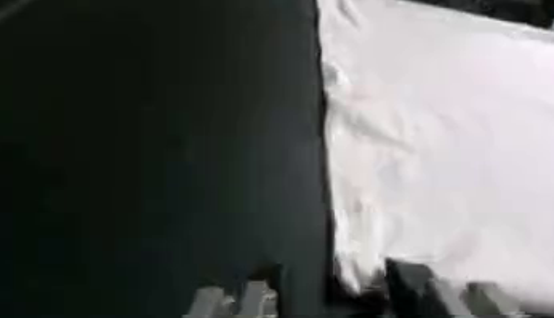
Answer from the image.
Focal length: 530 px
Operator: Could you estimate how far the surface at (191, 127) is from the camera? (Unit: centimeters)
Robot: Depth: 31.9 centimeters.
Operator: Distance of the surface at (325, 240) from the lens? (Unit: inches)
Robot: That's 10.0 inches.
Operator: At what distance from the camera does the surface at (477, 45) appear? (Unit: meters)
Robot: The camera is 0.490 meters from the surface at (477, 45).
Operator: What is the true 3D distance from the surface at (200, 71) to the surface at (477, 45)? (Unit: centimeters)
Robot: About 27.4 centimeters apart.
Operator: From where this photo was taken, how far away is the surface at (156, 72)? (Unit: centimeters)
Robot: Roughly 36.8 centimeters from the viewpoint.
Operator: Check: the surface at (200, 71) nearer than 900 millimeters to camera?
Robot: yes
